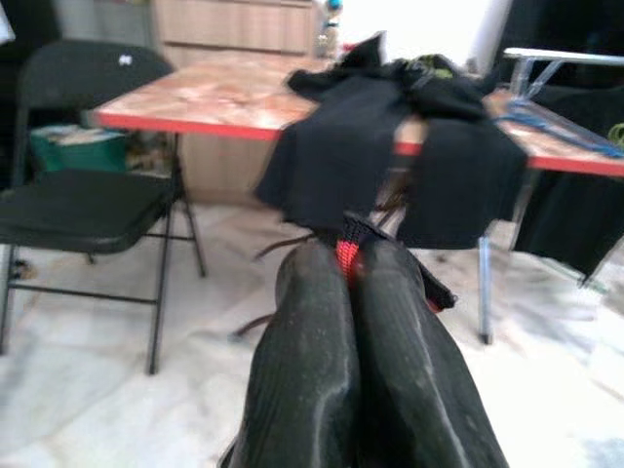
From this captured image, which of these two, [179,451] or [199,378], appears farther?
[199,378]

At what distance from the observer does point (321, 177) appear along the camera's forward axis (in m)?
0.590

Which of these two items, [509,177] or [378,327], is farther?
[509,177]

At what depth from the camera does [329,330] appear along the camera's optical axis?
62mm

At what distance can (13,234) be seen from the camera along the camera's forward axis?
2.784 feet

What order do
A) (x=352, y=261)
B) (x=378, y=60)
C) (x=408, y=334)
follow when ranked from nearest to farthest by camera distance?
(x=408, y=334), (x=352, y=261), (x=378, y=60)

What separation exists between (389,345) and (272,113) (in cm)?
63.2

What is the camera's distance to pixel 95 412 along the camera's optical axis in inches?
35.52

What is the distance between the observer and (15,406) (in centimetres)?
90.4

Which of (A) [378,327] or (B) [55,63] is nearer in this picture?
(A) [378,327]

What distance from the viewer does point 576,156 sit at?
0.636 metres

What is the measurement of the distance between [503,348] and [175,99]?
3.668ft

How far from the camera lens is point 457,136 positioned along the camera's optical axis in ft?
1.873

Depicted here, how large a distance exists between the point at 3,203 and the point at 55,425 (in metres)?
0.517

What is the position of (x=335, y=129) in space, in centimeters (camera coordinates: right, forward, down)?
(2.8, 56.7, -15.1)

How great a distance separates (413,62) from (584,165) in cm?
32.6

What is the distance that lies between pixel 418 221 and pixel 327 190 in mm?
148

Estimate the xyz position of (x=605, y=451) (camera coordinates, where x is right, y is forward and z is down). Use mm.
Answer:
(679, 933, 511)

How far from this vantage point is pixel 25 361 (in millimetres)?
1004

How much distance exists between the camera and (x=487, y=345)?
3.925 feet

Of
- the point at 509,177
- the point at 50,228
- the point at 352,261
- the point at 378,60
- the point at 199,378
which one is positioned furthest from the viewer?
the point at 199,378

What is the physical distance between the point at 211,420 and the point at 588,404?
968mm

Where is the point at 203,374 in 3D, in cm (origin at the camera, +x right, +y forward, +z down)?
(-29.0, 101.0, 36.0)
